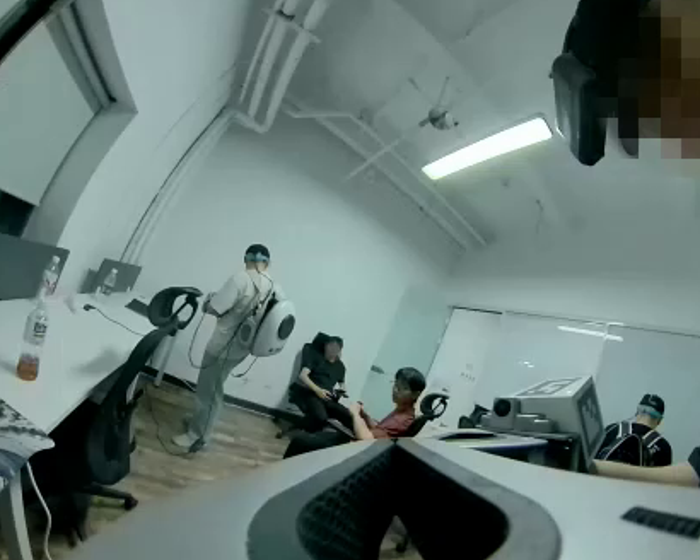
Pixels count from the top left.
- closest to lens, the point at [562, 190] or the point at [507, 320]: the point at [562, 190]
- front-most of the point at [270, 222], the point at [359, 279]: the point at [270, 222]
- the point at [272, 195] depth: 2.73 m
